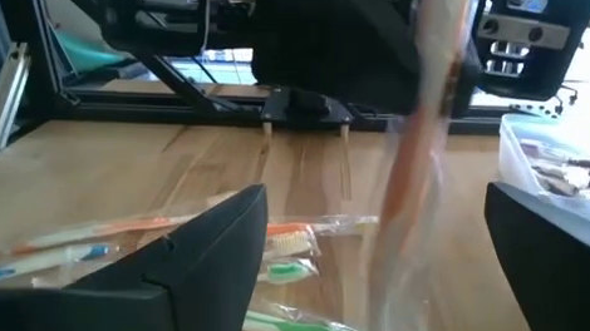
Input: Side offset from my fingertips to the toothbrush at pixel (x=74, y=253) in centimetres? No need to be exact. Say it as you would aloud.
Output: Twenty-three centimetres to the left
Input: Vertically, in the tool's frame, how far is it from the tool tip's line to the toothbrush at pixel (x=74, y=253) in centimetres? No need to be exact. Say it as you would aloud.
Output: Fifteen centimetres down
Input: What's the approach distance from the fingertips to the toothbrush at pixel (x=74, y=253) in centimetres? No need to be exact. Say it as you would aloud.
Output: Seventeen centimetres
